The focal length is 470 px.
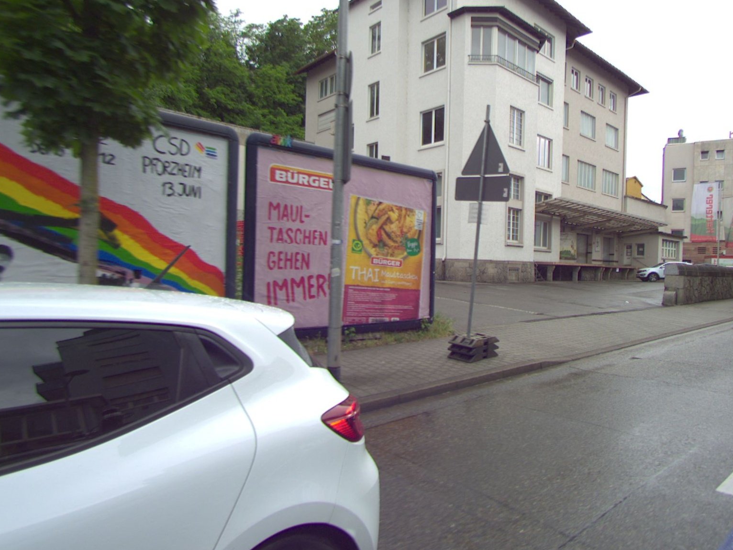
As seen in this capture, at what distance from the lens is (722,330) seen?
11335mm

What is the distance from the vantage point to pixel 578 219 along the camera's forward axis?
36728 millimetres

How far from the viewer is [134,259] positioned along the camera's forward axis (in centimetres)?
579

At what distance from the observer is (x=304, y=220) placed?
726 centimetres

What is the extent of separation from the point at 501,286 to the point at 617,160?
28423 millimetres

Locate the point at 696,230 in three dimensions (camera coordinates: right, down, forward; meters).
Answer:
(17.50, -2.26, 24.31)

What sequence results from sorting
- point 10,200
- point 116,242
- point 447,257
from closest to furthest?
point 10,200 < point 116,242 < point 447,257

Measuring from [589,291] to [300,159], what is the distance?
18.3 meters

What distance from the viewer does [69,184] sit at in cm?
537

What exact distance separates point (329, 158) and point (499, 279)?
789 inches

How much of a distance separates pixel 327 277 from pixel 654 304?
15278 millimetres

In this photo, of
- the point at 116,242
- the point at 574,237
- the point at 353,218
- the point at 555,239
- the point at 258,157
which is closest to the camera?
the point at 116,242

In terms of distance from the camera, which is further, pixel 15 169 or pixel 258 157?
pixel 258 157

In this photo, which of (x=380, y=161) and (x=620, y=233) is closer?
(x=380, y=161)

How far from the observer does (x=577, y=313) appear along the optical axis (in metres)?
13.6

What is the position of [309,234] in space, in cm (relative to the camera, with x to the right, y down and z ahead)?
(-86, -59, 731)

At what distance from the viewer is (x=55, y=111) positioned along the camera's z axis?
3.47 m

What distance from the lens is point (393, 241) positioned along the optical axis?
8.38m

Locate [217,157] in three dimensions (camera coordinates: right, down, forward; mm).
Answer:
(-1978, -1508, 6404)

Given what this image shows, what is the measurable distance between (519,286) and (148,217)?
19513 mm

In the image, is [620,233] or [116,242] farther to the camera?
[620,233]

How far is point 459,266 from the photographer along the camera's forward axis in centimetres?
2564

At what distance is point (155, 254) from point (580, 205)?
101ft
